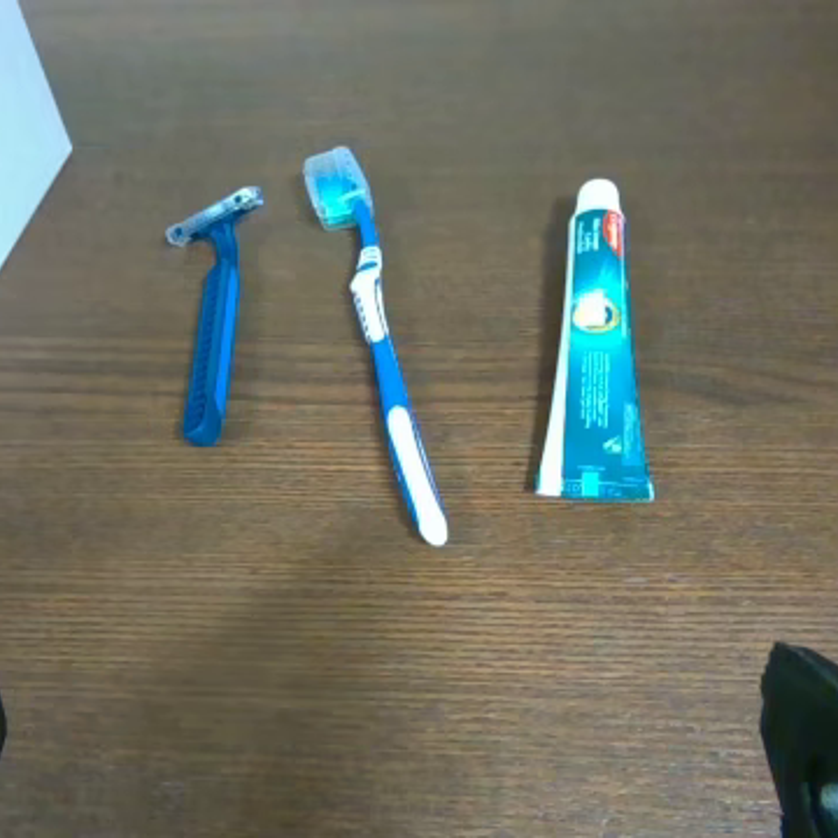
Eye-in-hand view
Suppose the robot wants the teal-and-white toothpaste tube dead centre in its view. Should it rotate the camera right or left?
a. right b. left
a.

From the camera's own point of view, is the teal-and-white toothpaste tube toward its left or right?
a. left b. right
b.

